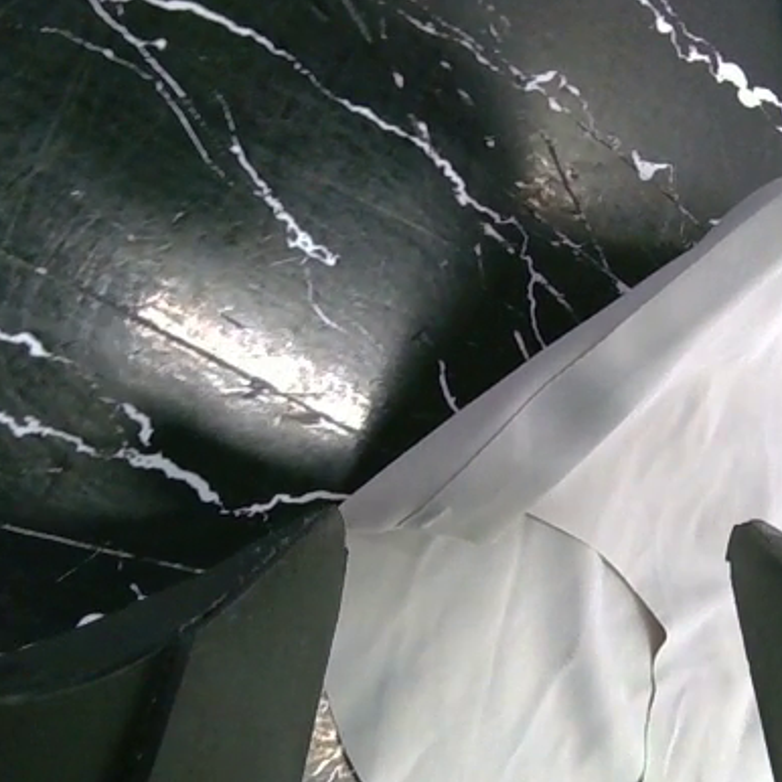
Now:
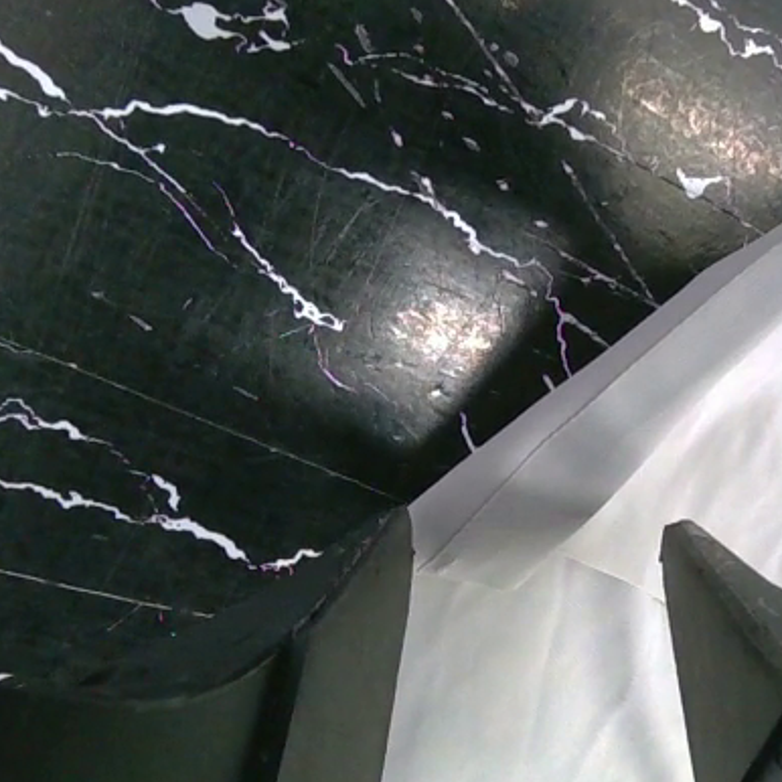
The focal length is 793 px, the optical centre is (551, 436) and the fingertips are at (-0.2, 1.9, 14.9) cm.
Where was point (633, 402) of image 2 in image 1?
[634, 348]
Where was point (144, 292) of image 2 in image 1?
[130, 198]
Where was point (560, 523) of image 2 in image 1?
[541, 476]
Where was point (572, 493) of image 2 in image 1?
[558, 445]
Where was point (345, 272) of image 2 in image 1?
[340, 205]
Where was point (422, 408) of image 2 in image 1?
[404, 353]
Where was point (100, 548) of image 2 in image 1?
[56, 484]
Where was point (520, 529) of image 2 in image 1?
[508, 480]
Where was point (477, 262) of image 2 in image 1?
[462, 213]
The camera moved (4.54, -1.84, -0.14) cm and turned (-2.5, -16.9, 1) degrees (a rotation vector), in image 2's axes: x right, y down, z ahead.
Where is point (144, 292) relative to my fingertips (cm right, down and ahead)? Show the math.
In image 1: (130, 198)
Lens distortion: small
With the camera's turn undone = (130, 198) rotated by (2.5, 16.9, -1) degrees = (389, 191)
Parallax in x = 389 - 144 = 245 px
Pixels from centre = 389 - 551 = -162 px
Depth = (focal length * move right - pixels from centre * move ahead) / parallax = (793 * 4.54 - (-162) * (-0.14)) / 245 = (3600.22 - 22.68) / 245 = 3577.54 / 245 = 14.6 cm
Right of the camera = (x - centre x) * depth / focal length = (144 - 551) * 14.6 / 793 = -7.5 cm
Down from the camera = (y - centre y) * depth / focal length = (292 - 436) * 14.6 / 793 = -2.7 cm
Offset = (right, down, depth) - fingertips = (-7.5, -2.7, 14.6) - (-0.2, 1.9, 14.9) = (-7.3, -4.6, -0.3) cm
Between the fingers? no
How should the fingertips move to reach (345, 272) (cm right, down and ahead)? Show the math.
In image 1: (340, 205)
Lens distortion: small
With the camera's turn undone = (340, 205) rotated by (2.5, 16.9, -1) degrees = (573, 177)
Parallax in x = 573 - 345 = 228 px
Pixels from centre = 573 - 551 = 22 px
Depth = (focal length * move right - pixels from centre * move ahead) / parallax = (793 * 4.54 - 22 * (-0.14)) / 228 = (3600.22 - (-3.08)) / 228 = 3603.3 / 228 = 15.8 cm
Right of the camera = (x - centre x) * depth / focal length = (345 - 551) * 15.8 / 793 = -4.1 cm
Down from the camera = (y - centre y) * depth / focal length = (272 - 436) * 15.8 / 793 = -3.3 cm
Offset = (right, down, depth) - fingertips = (-4.1, -3.3, 15.8) - (-0.2, 1.9, 14.9) = (-3.9, -5.2, 0.9) cm
Between the fingers? no
